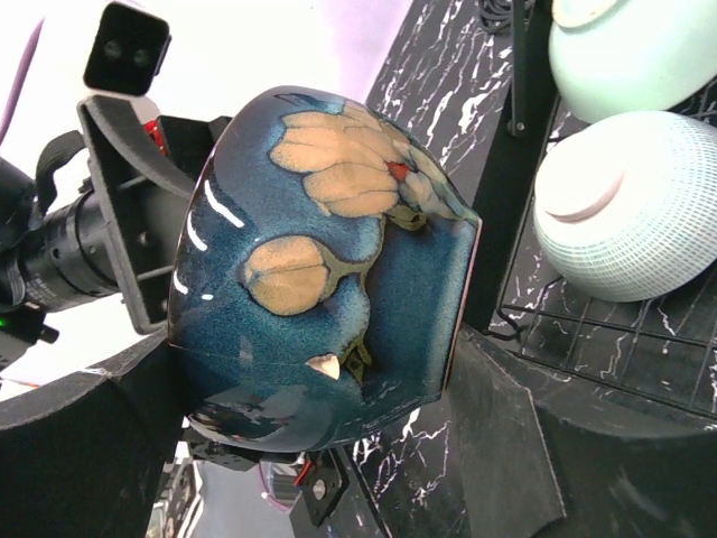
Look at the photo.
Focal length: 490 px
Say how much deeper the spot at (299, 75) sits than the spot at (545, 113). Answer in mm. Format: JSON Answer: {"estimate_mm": 324}
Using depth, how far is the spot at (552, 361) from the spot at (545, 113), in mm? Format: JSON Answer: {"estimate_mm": 176}
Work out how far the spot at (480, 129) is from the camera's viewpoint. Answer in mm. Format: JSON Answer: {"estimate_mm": 476}
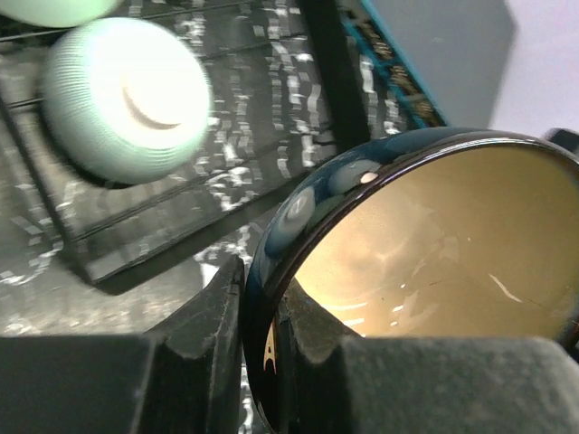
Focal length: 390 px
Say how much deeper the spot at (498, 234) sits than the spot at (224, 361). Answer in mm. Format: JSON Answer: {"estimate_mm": 71}
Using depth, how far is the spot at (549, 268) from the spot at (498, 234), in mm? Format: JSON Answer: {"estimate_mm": 20}
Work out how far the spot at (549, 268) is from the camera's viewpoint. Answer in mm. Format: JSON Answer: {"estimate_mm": 142}
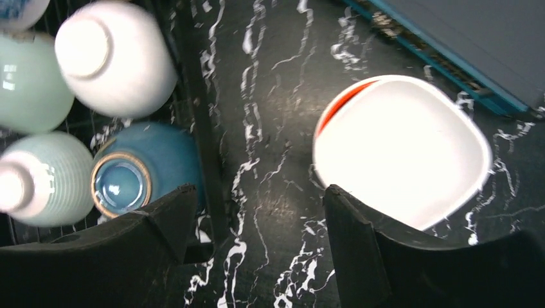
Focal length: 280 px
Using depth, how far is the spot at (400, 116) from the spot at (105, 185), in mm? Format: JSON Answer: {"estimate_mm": 253}
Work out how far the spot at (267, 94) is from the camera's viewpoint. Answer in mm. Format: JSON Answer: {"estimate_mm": 314}
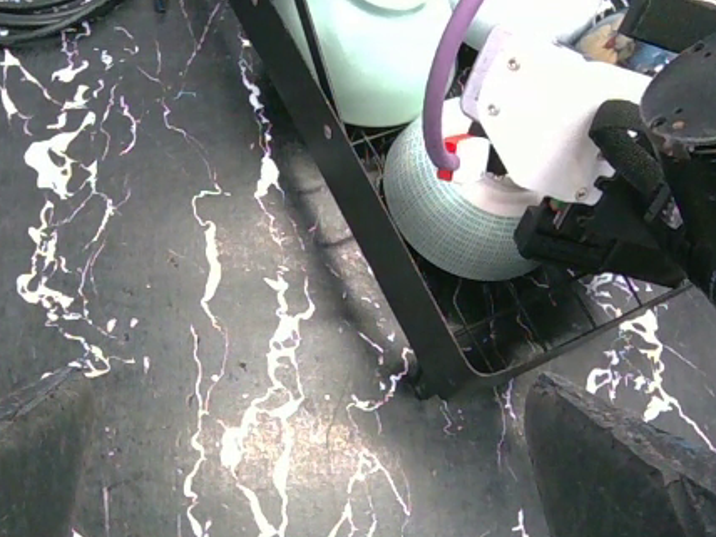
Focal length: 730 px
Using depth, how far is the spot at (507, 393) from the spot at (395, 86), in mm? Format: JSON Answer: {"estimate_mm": 185}
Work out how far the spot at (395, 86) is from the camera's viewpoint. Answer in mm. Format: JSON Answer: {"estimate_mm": 412}
